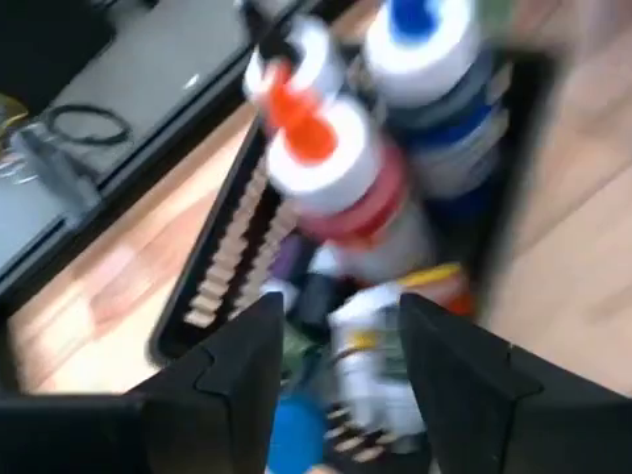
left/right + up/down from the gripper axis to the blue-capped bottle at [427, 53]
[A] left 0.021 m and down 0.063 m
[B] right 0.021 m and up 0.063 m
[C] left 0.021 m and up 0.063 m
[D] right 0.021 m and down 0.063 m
B
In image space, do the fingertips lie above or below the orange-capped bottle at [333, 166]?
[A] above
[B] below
B
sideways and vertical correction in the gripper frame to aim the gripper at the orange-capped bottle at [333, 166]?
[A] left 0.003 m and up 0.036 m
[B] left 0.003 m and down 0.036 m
A
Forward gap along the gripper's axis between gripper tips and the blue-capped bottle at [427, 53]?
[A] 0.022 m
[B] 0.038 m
A
